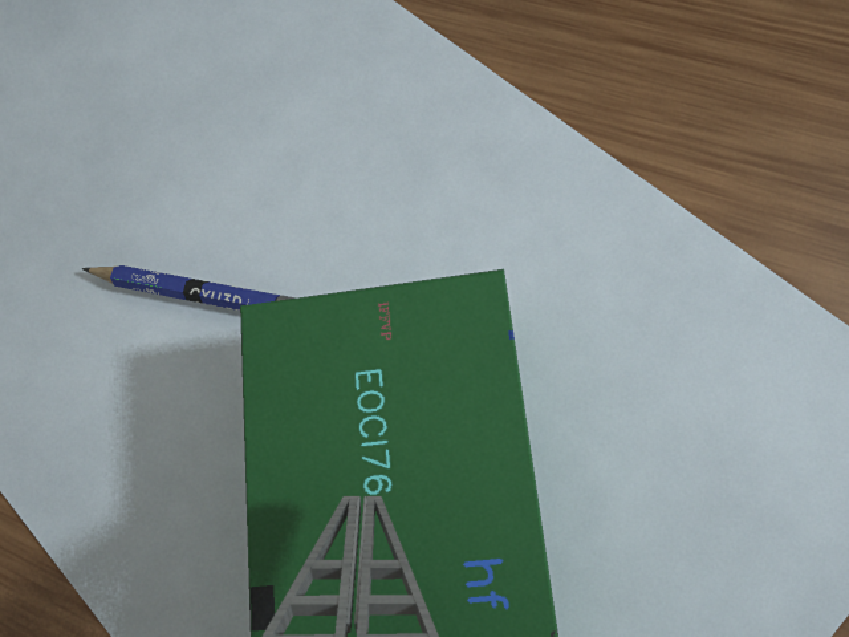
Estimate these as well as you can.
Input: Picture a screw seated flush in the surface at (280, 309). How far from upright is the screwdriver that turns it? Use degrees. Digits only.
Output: 1
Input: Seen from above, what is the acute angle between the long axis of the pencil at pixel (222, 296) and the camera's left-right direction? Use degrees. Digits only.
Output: 12
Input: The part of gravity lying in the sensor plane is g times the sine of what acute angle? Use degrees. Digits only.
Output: 15
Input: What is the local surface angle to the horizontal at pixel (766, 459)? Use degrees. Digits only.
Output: 0
